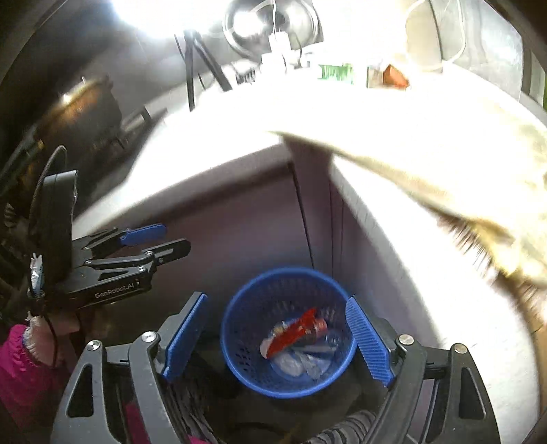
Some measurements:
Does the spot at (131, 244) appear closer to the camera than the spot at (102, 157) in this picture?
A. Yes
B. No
A
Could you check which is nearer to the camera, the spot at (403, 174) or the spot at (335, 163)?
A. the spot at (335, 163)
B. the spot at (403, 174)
B
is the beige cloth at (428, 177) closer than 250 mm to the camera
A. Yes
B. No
A
